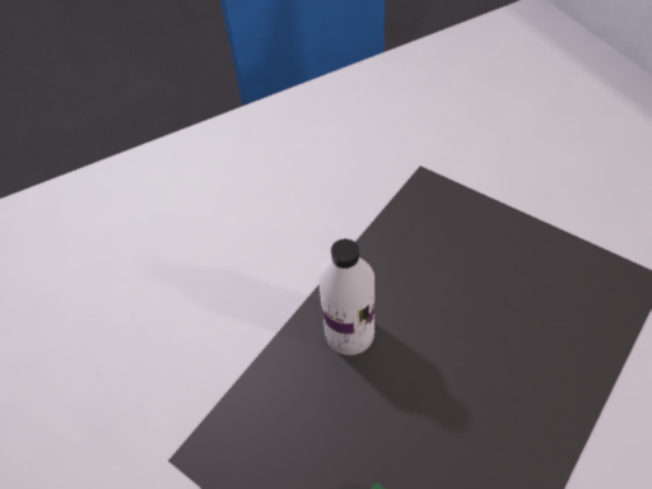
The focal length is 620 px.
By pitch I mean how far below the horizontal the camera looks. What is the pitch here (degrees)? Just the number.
53
